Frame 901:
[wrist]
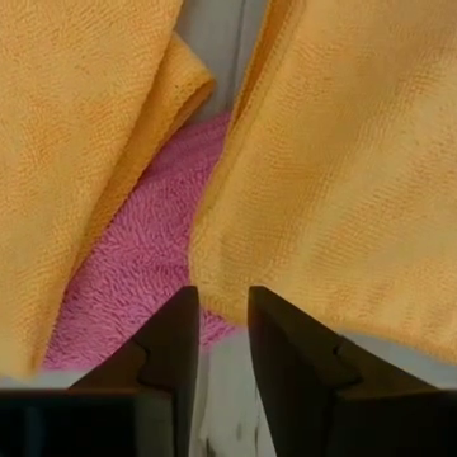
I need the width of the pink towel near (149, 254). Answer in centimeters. 3.6 centimeters
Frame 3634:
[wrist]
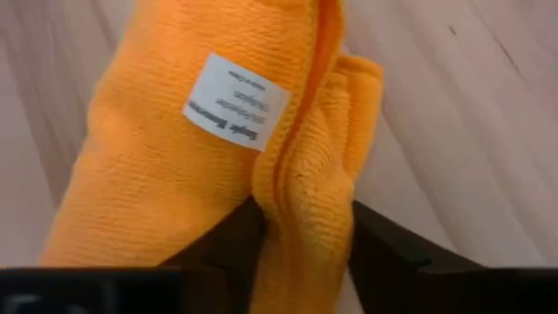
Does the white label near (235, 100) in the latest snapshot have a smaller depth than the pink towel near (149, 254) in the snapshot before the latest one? yep
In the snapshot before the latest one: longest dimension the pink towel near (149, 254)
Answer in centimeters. 11.3 centimeters
